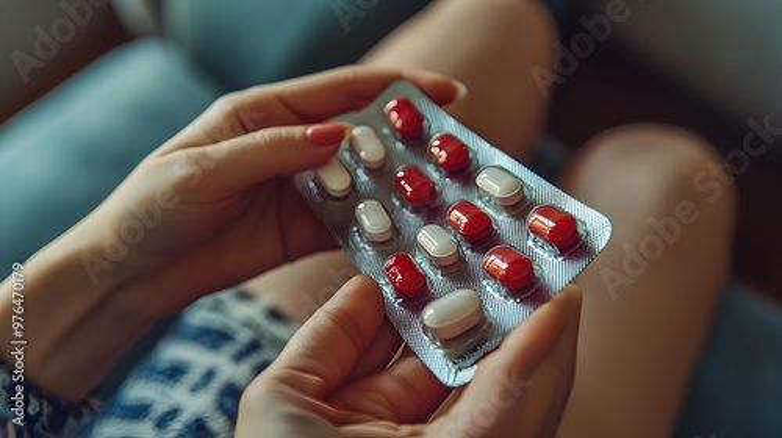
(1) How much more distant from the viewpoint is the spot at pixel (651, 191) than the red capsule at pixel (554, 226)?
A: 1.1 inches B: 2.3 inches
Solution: B
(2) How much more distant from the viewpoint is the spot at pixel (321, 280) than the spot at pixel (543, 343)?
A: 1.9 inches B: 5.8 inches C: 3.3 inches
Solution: C
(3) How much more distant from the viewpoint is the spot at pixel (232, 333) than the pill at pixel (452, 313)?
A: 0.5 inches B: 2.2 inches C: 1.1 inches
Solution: B
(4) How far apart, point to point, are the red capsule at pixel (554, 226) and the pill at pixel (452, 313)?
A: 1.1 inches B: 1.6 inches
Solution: B
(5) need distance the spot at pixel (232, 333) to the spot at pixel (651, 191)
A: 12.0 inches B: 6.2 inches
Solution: B
